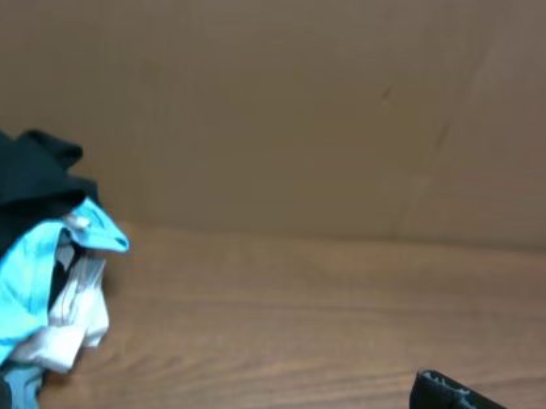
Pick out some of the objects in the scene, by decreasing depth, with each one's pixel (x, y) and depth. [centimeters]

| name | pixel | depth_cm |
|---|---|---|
| light blue cloth garment | [101, 232] | 43.9 |
| white cloth garment | [79, 316] | 42.9 |

